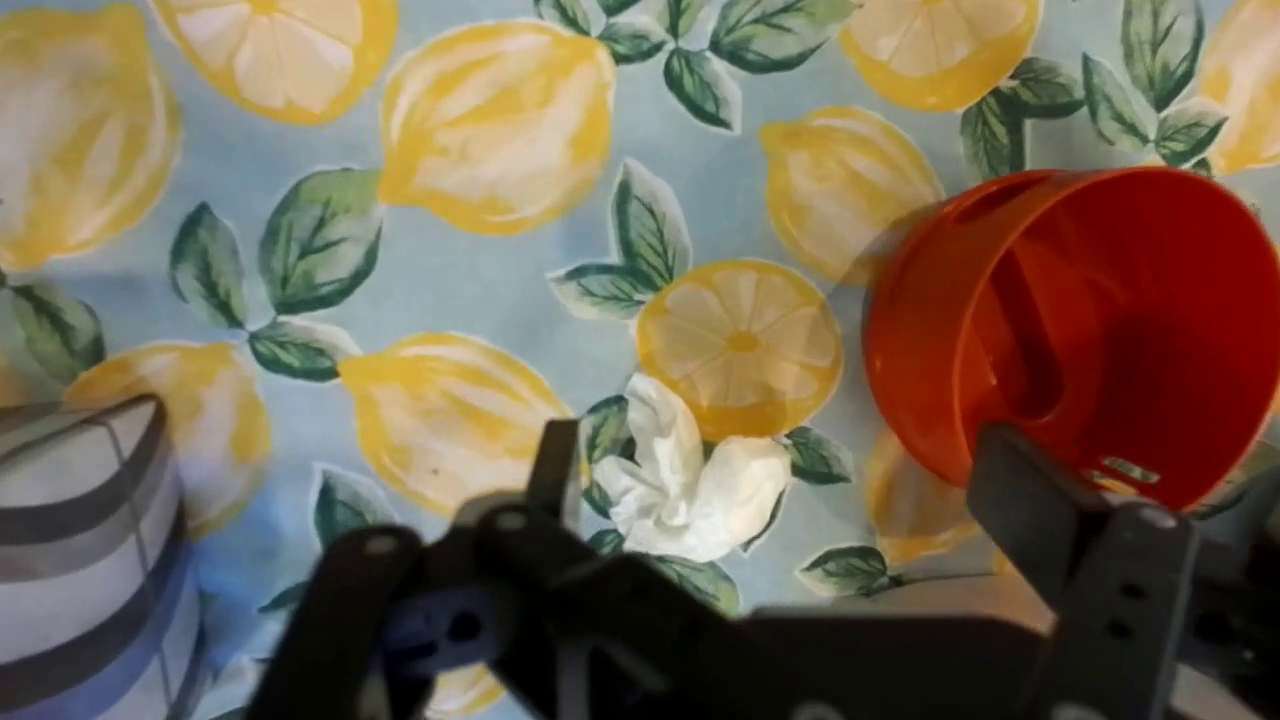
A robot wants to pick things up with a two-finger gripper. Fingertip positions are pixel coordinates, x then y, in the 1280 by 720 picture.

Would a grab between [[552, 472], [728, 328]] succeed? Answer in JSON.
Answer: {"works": false, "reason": "slips"}

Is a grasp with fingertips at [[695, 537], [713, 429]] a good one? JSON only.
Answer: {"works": false, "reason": "too_narrow"}

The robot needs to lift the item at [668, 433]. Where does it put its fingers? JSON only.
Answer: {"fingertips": [[609, 527], [782, 408]]}

